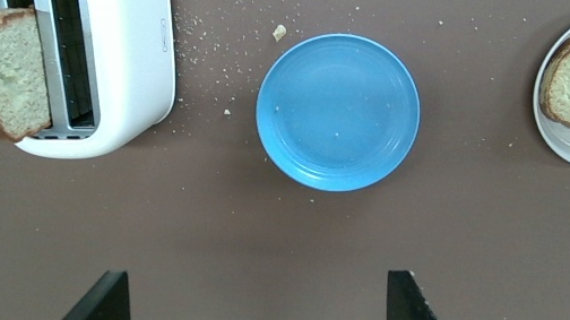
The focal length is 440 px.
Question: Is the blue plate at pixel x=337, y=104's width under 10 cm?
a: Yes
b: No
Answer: b

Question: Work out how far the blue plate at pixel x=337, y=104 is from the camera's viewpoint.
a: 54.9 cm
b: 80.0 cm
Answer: a

